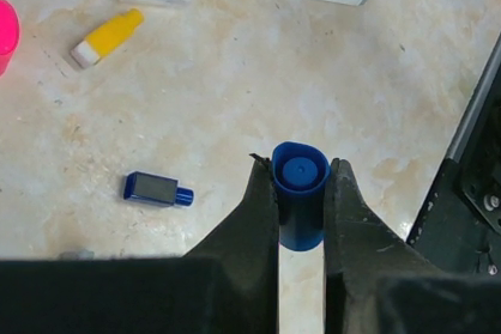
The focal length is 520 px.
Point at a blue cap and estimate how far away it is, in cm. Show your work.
Pixel: (301, 169)
Opposite edges: (301, 144), (301, 250)
Apparent size = 250 - 144 = 106 px
Physical size: about 2.8 cm
Distance = focal length * physical size / apparent size = 520 * 2.8 / 106 = 13.7 cm
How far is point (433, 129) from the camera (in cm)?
42.1
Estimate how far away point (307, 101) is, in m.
0.345
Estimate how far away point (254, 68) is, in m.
0.325
